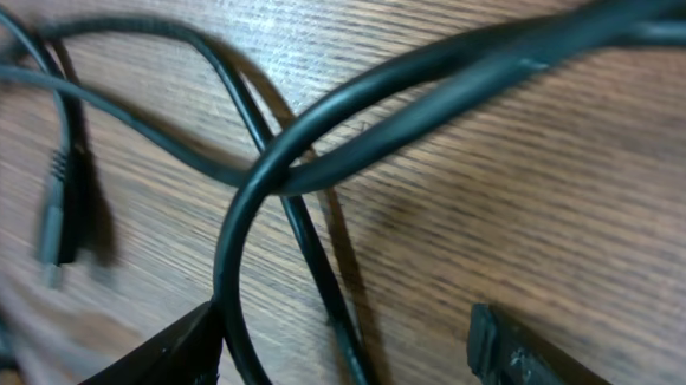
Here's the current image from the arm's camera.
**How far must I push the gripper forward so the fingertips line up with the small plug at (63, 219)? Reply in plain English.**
Only counting the approach direction, the small plug at (63, 219) is forward of the fingertip plane by 4.9 centimetres.

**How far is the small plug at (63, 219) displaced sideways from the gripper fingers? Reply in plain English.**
Laterally, the small plug at (63, 219) lies away from the gripper tips by 10.7 centimetres to the left.

